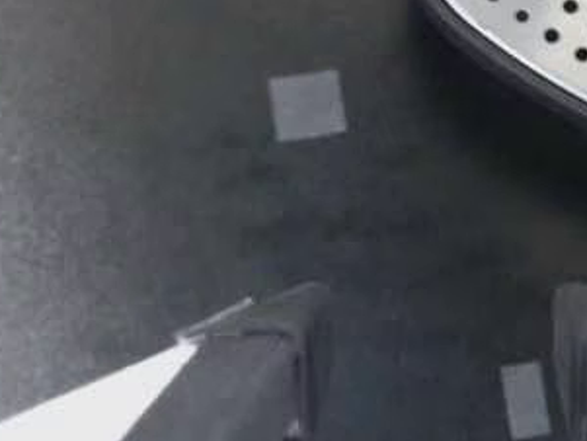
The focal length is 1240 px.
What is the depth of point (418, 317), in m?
0.322
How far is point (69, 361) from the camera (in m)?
0.318
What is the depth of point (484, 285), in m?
0.324
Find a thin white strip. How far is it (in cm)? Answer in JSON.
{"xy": [523, 381], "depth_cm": 31.6}
